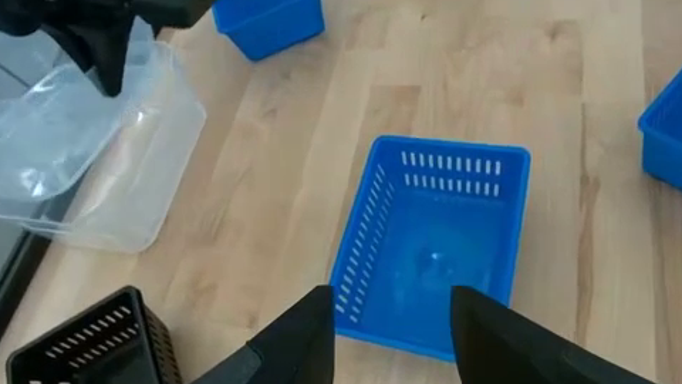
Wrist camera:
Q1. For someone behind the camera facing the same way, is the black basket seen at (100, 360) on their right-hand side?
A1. No

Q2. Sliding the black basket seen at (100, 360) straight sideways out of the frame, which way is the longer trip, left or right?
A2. Right

